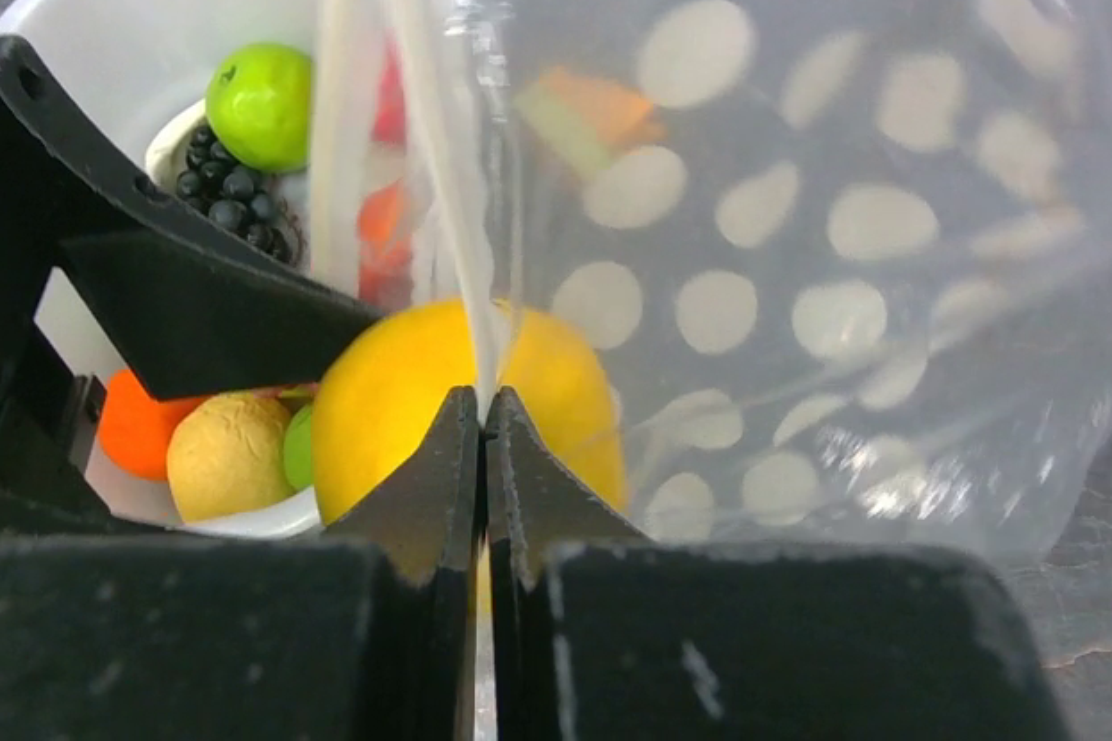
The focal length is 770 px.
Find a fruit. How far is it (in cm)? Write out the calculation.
Position in the image: (261, 81)
Edges: (258, 45), (258, 168)
Span in pixels = 168 - 45 = 123 px
Physical span ≈ 7.3 cm
Depth = focal length × physical span / span in pixels = 770 × 7.3 / 123 = 45.7 cm
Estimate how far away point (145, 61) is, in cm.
49.4
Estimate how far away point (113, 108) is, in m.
0.497
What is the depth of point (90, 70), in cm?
47.5
